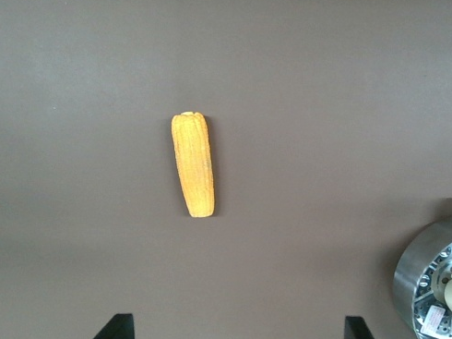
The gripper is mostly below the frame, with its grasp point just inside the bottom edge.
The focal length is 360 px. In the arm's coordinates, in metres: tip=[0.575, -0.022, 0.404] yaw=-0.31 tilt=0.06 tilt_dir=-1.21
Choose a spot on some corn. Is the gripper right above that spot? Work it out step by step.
Corn: pixel (188, 126)
Where the gripper would land: (247, 191)
Error right in the image ≈ -0.080 m
Error up in the image ≈ 0.102 m
Image right, in the arm's axes = (cos(yaw), sin(yaw)) = (cos(-0.31), sin(-0.31)) = (0.952, -0.305)
Image up, in the arm's axes = (-sin(yaw), cos(yaw)) = (0.305, 0.952)
Move = error right · image right + error up · image up = -0.080 · (0.952, -0.305) + 0.102 · (0.305, 0.952) = (-0.045, 0.122) m
New position = tip + move = (0.575, -0.022) + (-0.045, 0.122) = (0.530, 0.100) m
Length of the move = √((-0.045)² + 0.122²) = 0.130 m
Lined up (within 0.02 m)? 0.130 ≥ 0.02, so no
